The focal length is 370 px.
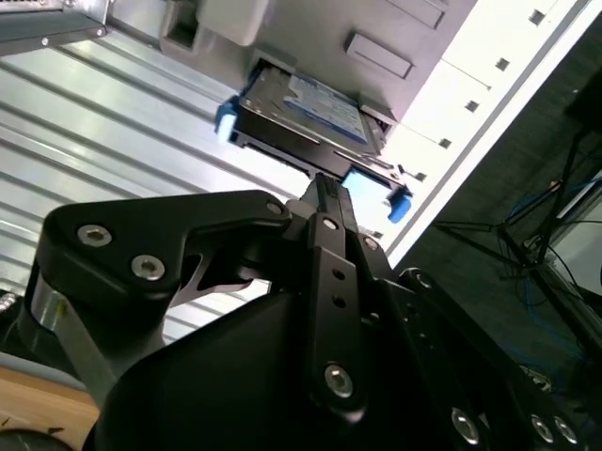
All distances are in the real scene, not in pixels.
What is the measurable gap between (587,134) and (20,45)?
1.39 meters

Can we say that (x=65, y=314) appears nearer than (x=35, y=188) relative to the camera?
Yes

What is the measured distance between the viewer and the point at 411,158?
14.37 inches

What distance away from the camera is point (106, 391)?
0.07 meters

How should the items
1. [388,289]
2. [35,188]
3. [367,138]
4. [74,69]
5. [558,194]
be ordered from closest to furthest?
1. [388,289]
2. [367,138]
3. [74,69]
4. [35,188]
5. [558,194]

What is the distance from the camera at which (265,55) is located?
27.9cm

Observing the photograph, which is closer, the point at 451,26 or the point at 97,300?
the point at 97,300

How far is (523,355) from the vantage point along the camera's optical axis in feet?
5.41

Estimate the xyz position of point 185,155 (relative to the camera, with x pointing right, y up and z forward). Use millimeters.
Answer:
(-114, 68, 371)

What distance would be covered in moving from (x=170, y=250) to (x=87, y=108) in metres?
0.34

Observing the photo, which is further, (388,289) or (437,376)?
(388,289)

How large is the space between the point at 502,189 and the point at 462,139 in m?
1.04

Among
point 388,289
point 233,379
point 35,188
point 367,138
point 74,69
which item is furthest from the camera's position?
point 35,188

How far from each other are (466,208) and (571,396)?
127.4cm

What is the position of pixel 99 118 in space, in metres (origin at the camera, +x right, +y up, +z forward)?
(-0.193, 0.101, 0.355)

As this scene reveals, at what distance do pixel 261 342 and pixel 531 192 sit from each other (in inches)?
56.07

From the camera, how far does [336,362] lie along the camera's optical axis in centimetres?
6.8

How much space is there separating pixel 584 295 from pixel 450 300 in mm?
1566

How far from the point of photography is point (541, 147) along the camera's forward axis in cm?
116.7

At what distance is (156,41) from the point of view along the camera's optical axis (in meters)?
0.32

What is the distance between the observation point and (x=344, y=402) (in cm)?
6.1

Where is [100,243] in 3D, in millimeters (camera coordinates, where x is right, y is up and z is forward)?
(-40, -4, 73)

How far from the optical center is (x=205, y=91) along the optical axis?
1.109 ft
